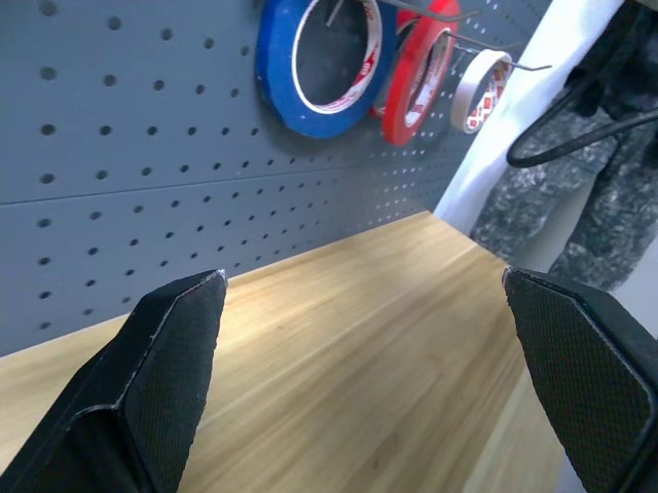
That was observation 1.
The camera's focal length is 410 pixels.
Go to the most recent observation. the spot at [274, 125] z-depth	280 mm
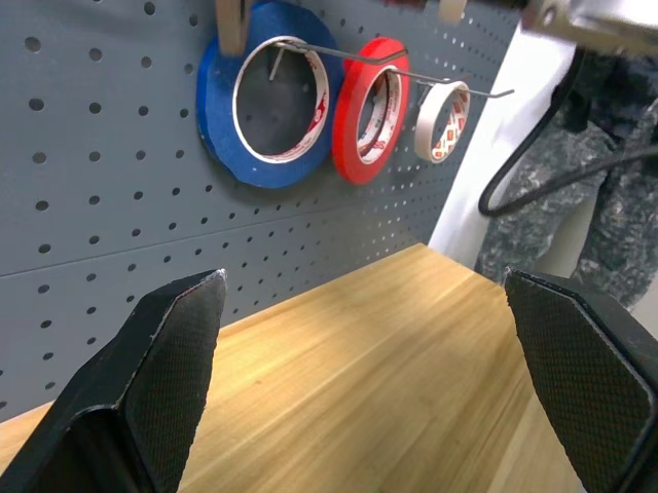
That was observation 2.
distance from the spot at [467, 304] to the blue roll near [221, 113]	400 mm
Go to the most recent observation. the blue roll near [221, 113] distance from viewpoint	235 mm
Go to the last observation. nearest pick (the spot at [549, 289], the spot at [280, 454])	the spot at [549, 289]
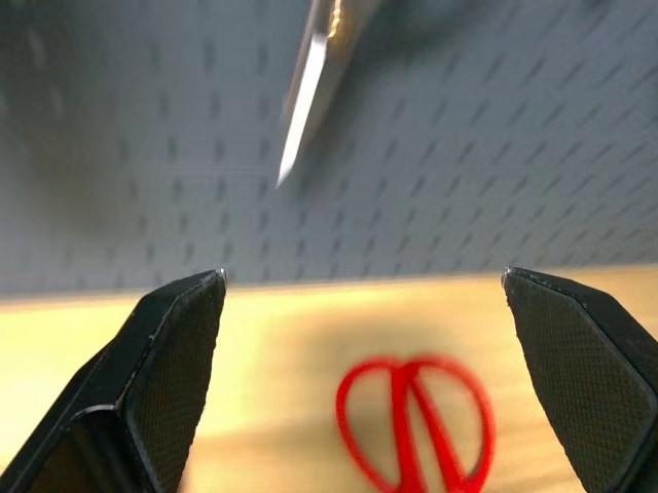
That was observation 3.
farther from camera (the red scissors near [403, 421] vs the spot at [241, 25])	the red scissors near [403, 421]
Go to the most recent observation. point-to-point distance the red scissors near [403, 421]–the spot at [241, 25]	235 mm
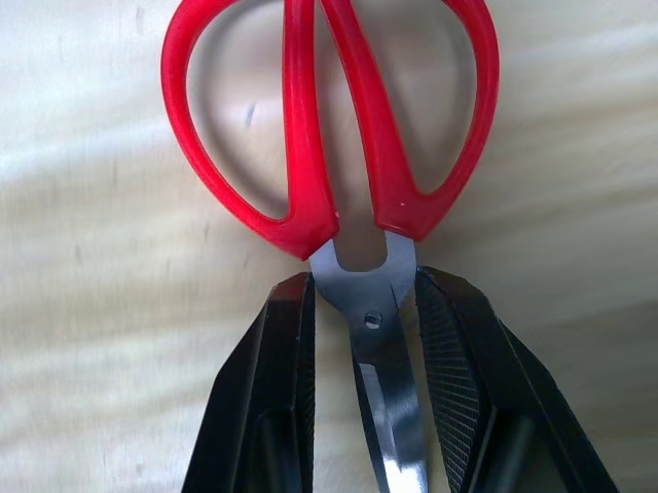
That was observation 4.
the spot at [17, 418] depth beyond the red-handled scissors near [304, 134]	20 mm
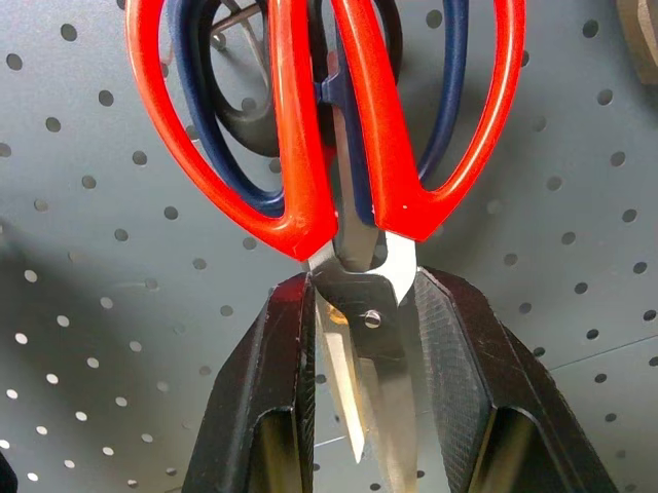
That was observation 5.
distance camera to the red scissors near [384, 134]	81 mm
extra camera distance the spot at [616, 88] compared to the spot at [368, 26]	97 mm
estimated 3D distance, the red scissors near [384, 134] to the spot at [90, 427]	257 mm
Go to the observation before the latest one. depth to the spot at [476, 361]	66 mm
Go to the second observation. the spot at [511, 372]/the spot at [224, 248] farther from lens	the spot at [511, 372]
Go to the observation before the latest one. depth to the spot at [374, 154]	96 mm
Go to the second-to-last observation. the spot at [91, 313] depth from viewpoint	114 mm
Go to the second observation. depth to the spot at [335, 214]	418 mm
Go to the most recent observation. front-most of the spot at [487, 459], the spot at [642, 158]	the spot at [487, 459]
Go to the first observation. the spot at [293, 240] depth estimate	406 mm
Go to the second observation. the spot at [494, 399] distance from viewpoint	381 mm
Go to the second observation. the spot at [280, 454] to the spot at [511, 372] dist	265 mm
